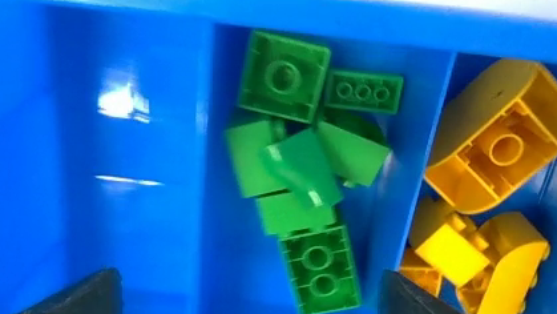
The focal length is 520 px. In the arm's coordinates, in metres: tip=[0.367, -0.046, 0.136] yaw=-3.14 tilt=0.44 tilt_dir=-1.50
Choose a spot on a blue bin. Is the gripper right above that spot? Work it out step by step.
Blue bin: at (1, 166)
Spot straight below the gripper: (261, 178)
Gap right in the image ≈ -0.104 m
Gap up in the image ≈ 0.009 m
Image right, in the arm's axes = (cos(yaw), sin(yaw)) = (cos(-3.14), sin(-3.14)) = (-1.000, -0.002)
Image up, in the arm's axes = (-sin(yaw), cos(yaw)) = (0.002, -1.000)
Move = gap right × image right + gap up × image up = -0.104 × (-1.000, -0.002) + 0.009 × (0.002, -1.000) = (0.104, -0.009) m
Target = tip + move = (0.367, -0.046) + (0.104, -0.009) = (0.471, -0.055) m
Distance to move = √(0.104² + (-0.009)²) = 0.104 m
Lined up (within 0.02 m)? 0.104 ≥ 0.02, so no
